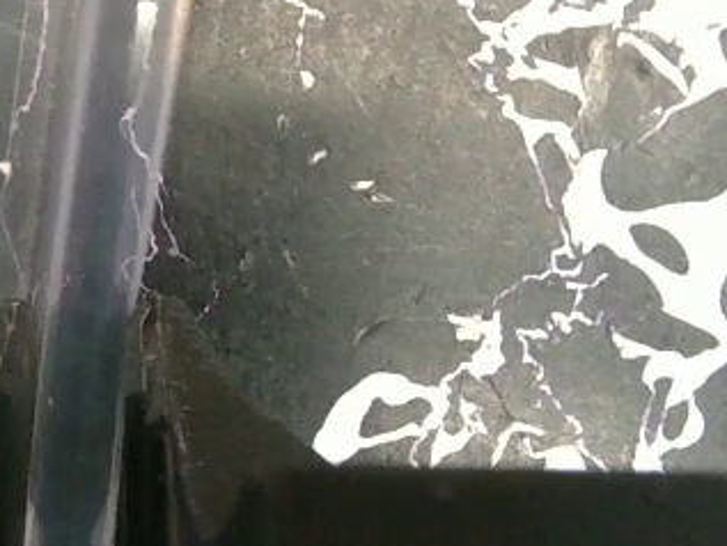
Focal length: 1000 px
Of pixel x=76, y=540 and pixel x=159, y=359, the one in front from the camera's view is pixel x=159, y=359.
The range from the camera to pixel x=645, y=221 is 15 cm.
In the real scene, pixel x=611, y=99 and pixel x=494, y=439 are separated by 5 cm, point to point.
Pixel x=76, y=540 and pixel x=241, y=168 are 6 cm apart.
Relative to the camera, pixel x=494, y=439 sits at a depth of 16 cm.
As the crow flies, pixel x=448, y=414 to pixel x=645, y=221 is 4 cm.
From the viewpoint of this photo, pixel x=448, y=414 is 16 cm away.
